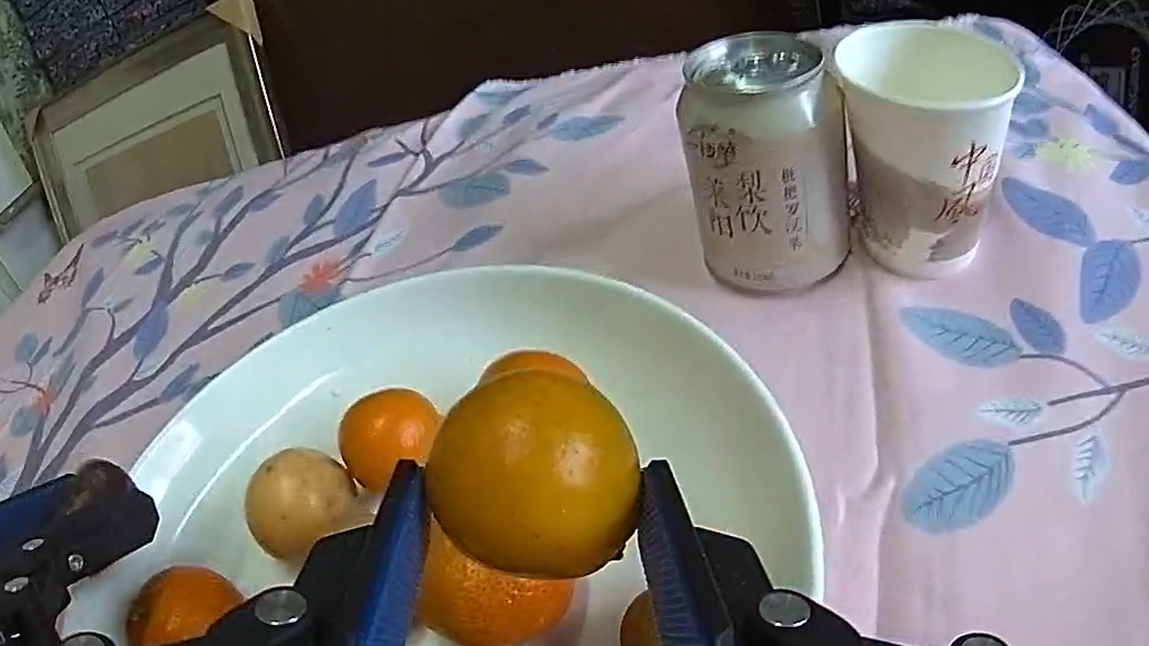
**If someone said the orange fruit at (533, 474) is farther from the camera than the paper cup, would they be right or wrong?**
wrong

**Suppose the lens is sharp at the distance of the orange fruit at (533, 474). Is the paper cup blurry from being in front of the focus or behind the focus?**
behind the focus

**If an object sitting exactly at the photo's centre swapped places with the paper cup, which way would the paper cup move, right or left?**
left

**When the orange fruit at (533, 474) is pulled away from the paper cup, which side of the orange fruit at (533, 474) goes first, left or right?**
left

